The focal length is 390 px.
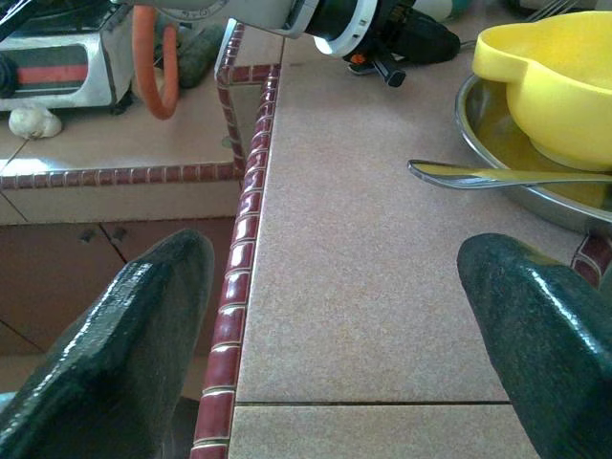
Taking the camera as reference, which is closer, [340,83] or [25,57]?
[340,83]

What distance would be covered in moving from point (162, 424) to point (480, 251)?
0.247ft

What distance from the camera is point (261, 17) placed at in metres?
0.266

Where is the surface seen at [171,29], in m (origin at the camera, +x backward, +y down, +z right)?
(-0.537, -0.274, -0.187)

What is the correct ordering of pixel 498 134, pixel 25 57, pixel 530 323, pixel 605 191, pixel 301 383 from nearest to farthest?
pixel 530 323 < pixel 301 383 < pixel 605 191 < pixel 498 134 < pixel 25 57

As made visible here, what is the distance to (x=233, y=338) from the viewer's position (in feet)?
0.571

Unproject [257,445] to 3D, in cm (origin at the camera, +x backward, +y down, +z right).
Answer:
(-14.3, 8.2, -1.8)

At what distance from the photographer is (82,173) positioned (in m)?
0.450

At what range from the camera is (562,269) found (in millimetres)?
71

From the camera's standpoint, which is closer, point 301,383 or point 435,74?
point 301,383

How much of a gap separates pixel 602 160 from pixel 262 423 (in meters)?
0.207

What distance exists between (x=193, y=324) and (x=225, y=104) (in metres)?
0.316

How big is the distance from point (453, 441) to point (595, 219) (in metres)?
0.113

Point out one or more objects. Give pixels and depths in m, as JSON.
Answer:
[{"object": "spoon", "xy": [497, 176], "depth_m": 0.173}]

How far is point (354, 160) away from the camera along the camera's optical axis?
248mm

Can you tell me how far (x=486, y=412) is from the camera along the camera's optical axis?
0.469ft

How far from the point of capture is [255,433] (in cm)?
14.6

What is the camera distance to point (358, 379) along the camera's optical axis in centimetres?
15.6
